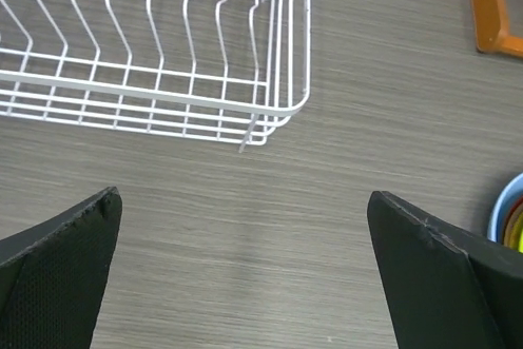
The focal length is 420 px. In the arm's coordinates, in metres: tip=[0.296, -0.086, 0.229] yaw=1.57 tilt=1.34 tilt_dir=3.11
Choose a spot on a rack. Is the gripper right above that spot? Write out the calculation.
Rack: at (73, 51)
Spot straight below the gripper: (211, 286)
Gap right in the image ≈ -0.145 m
Gap up in the image ≈ 0.215 m
Image right, in the arm's axes = (cos(yaw), sin(yaw)) = (cos(1.57), sin(1.57)) = (0.001, 1.000)
Image up, in the arm's axes = (-sin(yaw), cos(yaw)) = (-1.000, 0.001)
Move = gap right × image right + gap up × image up = -0.145 × (0.001, 1.000) + 0.215 × (-1.000, 0.001) = (-0.215, -0.145) m
Goal = tip + move = (0.296, -0.086) + (-0.215, -0.145) = (0.081, -0.231) m
Distance to move = √((-0.215)² + (-0.145)²) = 0.259 m
Lined up (within 0.02 m)? 0.259 ≥ 0.02, so no
